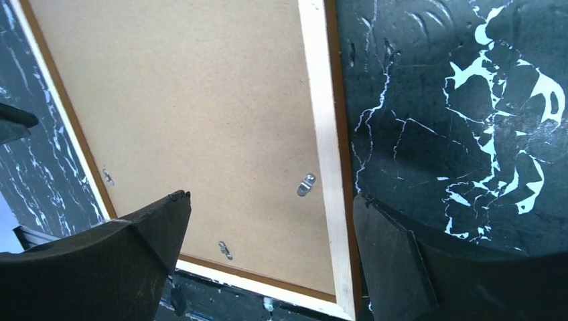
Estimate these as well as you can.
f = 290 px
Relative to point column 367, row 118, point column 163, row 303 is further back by 10.0 in.
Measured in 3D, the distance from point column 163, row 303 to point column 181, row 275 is 3.8 in.
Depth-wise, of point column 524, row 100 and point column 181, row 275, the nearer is point column 524, row 100.
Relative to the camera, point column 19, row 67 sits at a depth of 14.9 in.
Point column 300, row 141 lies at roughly 8.2 in from the camera.
